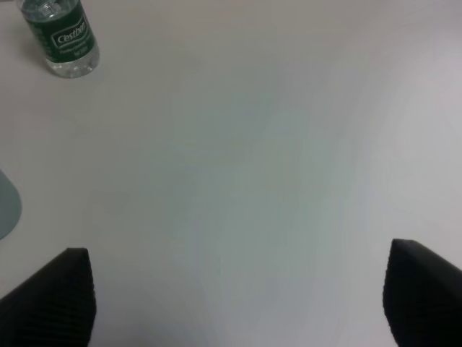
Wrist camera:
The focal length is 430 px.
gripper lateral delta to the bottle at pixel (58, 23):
left 17.3cm
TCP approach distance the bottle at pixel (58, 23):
36.3cm
